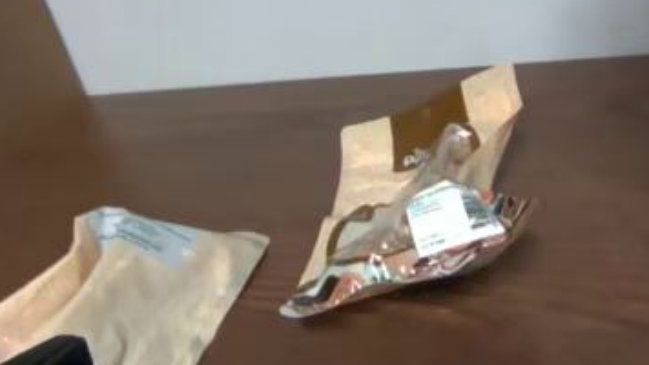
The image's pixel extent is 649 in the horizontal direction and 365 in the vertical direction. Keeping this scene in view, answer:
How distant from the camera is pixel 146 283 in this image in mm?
366

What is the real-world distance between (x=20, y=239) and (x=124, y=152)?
0.137 meters

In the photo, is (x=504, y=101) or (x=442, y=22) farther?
(x=442, y=22)

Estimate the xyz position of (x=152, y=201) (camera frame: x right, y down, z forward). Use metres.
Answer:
(-0.144, 0.016, 0.515)

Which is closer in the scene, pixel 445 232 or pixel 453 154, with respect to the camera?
pixel 445 232

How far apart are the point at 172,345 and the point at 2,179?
14.28 inches

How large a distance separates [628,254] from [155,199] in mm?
369

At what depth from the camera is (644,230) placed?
13.87 inches

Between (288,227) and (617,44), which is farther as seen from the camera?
(617,44)

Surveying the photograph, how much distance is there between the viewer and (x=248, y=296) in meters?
0.386

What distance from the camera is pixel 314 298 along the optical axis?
0.346 m

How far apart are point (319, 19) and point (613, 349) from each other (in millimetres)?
453

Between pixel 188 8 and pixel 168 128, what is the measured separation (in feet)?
0.461

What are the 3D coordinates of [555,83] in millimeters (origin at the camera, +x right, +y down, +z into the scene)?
(219, -94, 542)

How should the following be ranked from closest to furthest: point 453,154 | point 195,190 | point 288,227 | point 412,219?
point 412,219
point 453,154
point 288,227
point 195,190

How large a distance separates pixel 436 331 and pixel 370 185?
0.501 ft

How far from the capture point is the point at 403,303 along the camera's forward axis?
0.348m

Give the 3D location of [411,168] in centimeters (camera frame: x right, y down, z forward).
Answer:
(6.8, -1.1, 45.5)

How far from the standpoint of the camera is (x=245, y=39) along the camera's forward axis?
66.8 cm

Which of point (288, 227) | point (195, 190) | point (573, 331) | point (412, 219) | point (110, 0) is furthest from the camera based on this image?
point (110, 0)

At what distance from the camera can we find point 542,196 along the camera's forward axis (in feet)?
1.324

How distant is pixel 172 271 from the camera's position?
377 mm

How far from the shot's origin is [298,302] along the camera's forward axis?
34.5 cm
